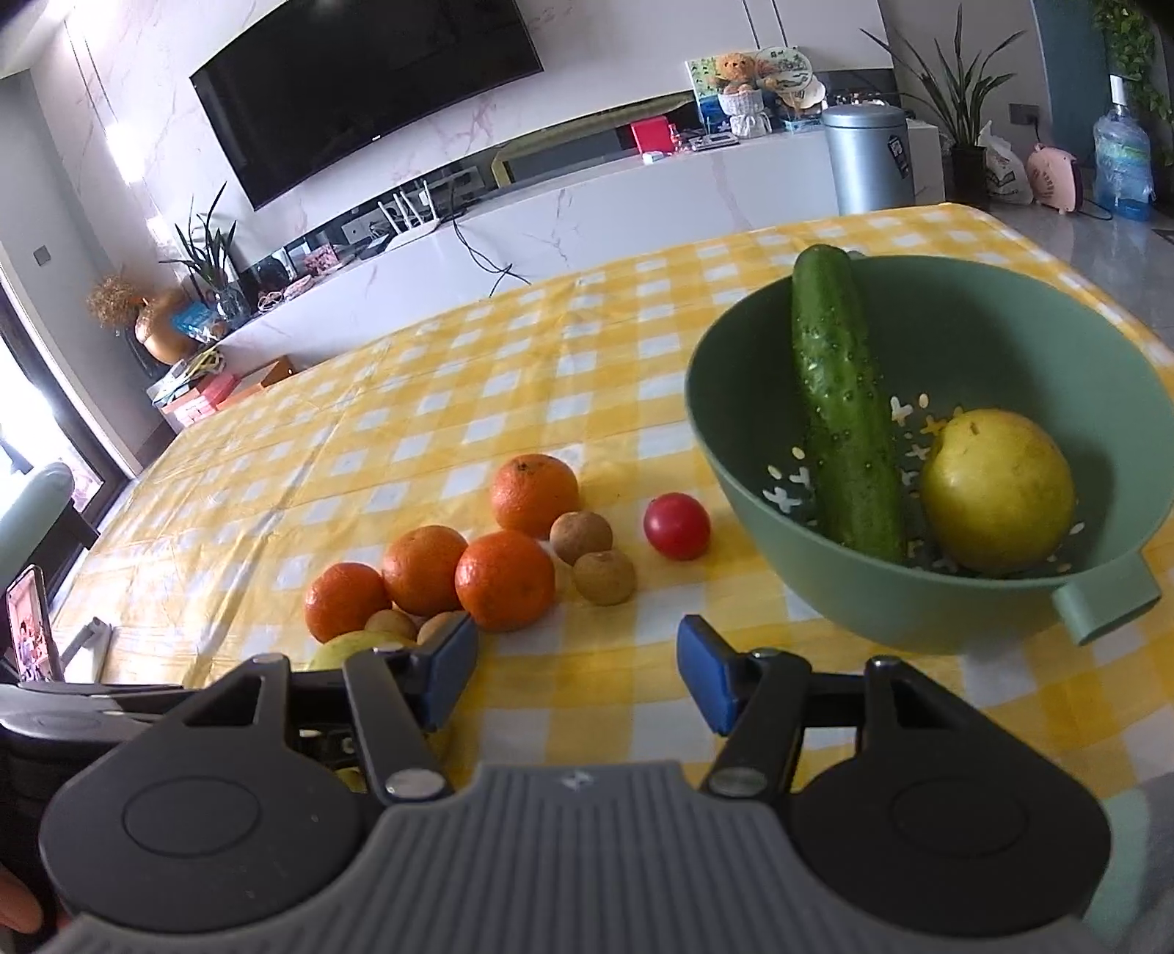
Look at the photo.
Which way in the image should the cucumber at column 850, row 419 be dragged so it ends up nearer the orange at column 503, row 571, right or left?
left
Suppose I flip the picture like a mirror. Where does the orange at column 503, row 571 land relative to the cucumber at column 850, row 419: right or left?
right
